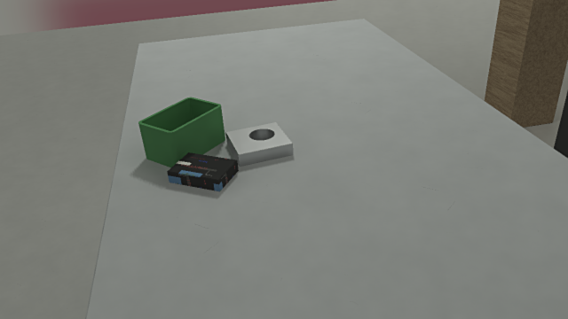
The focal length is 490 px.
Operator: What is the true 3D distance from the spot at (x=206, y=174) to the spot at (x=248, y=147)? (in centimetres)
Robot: approx. 7.5cm
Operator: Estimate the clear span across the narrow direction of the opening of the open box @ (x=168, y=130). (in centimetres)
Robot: approx. 5.6cm
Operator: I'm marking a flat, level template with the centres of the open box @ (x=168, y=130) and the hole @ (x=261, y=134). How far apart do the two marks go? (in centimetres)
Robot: approx. 10.4cm
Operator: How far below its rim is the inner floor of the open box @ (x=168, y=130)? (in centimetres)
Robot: approx. 4.8cm
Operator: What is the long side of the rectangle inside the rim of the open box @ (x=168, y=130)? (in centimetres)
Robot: approx. 8.9cm
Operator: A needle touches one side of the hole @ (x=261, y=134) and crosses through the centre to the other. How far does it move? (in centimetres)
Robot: approx. 3.4cm
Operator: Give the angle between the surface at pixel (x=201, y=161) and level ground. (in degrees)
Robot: approx. 0°
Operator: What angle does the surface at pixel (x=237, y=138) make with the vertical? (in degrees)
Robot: approx. 90°
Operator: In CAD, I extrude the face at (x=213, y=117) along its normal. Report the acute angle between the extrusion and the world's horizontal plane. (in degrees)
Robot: approx. 0°
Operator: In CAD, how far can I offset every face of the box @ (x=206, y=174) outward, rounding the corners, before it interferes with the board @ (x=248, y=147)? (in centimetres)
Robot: approx. 1.0cm
